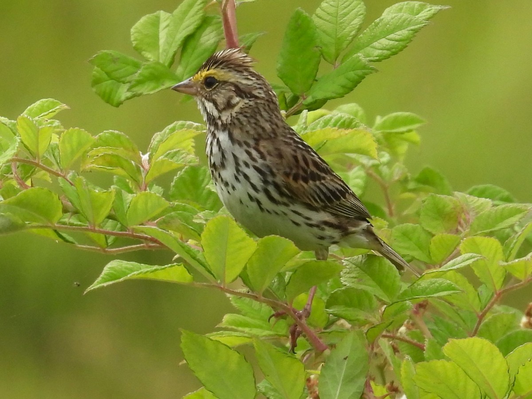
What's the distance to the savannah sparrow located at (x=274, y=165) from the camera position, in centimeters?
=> 55.9 cm
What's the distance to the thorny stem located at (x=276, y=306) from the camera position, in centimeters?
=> 42.6 cm
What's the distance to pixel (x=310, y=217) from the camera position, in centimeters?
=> 56.7 cm
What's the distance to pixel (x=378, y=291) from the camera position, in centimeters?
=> 43.8 cm
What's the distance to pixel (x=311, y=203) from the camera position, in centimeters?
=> 56.6 cm
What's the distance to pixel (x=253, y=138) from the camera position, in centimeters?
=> 57.3 cm
